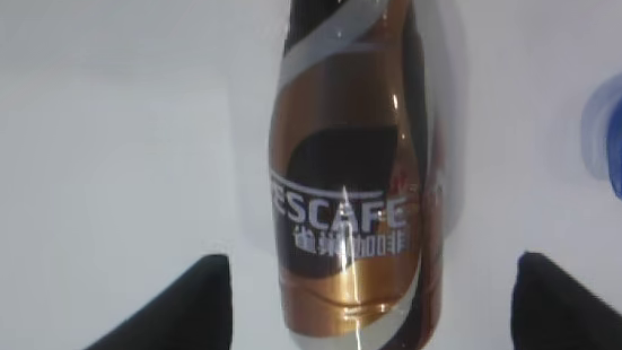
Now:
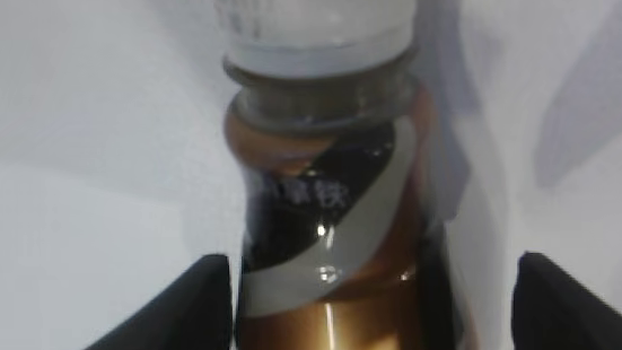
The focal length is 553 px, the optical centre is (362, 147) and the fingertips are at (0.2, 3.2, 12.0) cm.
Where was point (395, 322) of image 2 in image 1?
[387, 73]
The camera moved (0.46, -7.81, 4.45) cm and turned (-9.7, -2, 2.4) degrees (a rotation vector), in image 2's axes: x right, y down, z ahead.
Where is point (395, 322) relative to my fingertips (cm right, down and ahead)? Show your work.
Same point in image 1: (387, 73)
Lens distortion: small
Corrected for the turn = (387, 73) rotated by (9.7, 2, -2.4) degrees = (402, -27)
Shift in y = -27 − 322 = -349 px
Pixels from centre = -27 − 147 = -174 px
Depth = (focal length × move down − pixels from centre × move ahead) ÷ shift = (553 × (-7.81) − (-174) × 4.45) ÷ (-349) = (-4318.93 − (-774.3)) ÷ (-349) = -3544.63 ÷ (-349) = 10.2 cm
Right of the camera = (x − centre x) × depth ÷ focal length = (395 − 362) × 10.2 ÷ 553 = 0.6 cm
Down from the camera = (y − centre y) × depth ÷ focal length = (322 − 147) × 10.2 ÷ 553 = 3.2 cm
Offset = (right, down, depth) − fingertips = (0.6, 3.2, 10.2) − (0.2, 3.2, 12.0) = (0.4, 0.0, -1.8) cm
If I closed now, would that point be between the fingertips? yes
